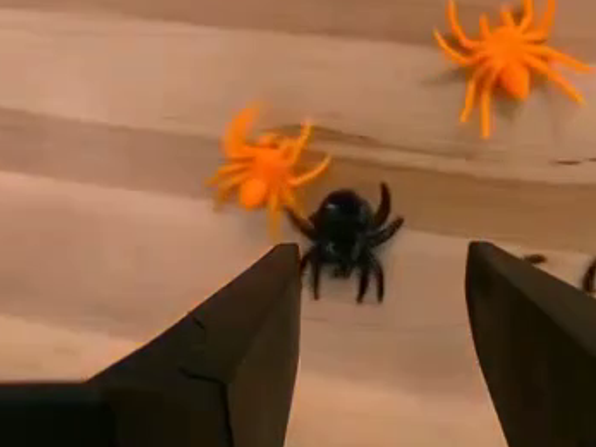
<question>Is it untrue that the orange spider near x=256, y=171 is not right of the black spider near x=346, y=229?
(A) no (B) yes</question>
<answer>(A)</answer>
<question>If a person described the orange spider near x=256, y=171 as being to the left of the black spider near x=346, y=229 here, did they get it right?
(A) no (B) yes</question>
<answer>(B)</answer>
